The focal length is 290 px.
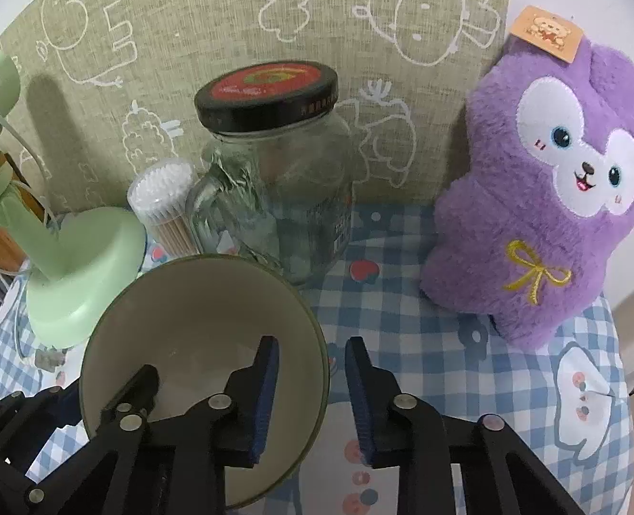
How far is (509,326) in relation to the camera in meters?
0.162

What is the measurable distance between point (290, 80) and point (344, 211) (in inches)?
3.56

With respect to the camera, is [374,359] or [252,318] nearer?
[252,318]

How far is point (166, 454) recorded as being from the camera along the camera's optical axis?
2.28 inches

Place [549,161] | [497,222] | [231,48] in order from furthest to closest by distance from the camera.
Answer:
[231,48], [497,222], [549,161]

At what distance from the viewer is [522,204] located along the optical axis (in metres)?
0.123

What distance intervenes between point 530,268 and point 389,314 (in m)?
0.100

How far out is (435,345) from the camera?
17.9 cm

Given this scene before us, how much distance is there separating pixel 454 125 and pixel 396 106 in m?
0.046

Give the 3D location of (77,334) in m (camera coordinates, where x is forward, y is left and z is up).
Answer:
(0.185, 0.208, -0.064)

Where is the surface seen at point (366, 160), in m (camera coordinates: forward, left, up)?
(0.225, -0.040, 0.078)

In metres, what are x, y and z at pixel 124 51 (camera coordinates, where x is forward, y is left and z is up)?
(0.151, 0.150, 0.166)

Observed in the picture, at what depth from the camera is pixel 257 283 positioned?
141mm

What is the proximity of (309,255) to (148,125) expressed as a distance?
0.186 metres

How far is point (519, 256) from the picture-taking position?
13.2 cm

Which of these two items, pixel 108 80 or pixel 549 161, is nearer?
pixel 549 161

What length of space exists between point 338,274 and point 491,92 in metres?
0.165

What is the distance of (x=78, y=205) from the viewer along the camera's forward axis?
297 millimetres

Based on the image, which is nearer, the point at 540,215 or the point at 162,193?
the point at 540,215

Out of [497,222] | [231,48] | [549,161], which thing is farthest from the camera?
[231,48]

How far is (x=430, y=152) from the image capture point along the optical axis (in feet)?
0.687

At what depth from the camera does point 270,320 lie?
0.455ft

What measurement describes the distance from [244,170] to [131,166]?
19.8 centimetres
